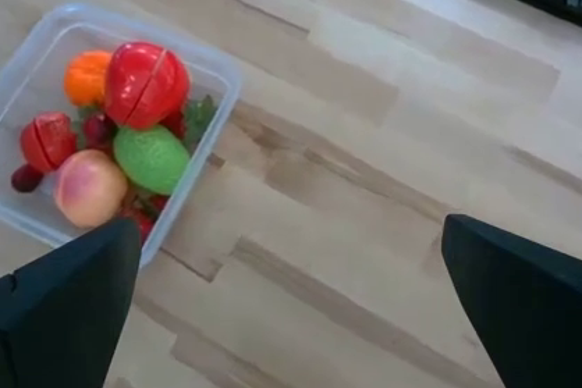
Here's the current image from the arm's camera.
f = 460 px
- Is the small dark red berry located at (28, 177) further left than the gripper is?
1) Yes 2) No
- 1) Yes
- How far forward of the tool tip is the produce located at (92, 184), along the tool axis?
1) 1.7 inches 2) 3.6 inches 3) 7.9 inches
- 3) 7.9 inches
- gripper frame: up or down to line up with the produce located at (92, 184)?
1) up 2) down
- 2) down
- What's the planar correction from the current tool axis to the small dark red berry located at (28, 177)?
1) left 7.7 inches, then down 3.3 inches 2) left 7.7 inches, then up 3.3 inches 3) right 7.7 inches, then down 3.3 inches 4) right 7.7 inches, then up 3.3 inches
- 1) left 7.7 inches, then down 3.3 inches
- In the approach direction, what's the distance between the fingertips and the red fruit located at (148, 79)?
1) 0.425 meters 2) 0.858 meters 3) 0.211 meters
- 3) 0.211 meters
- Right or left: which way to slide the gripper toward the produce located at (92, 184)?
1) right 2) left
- 2) left
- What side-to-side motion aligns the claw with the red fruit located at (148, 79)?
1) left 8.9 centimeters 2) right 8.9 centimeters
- 1) left 8.9 centimeters
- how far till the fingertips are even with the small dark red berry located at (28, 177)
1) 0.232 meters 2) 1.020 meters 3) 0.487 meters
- 1) 0.232 meters
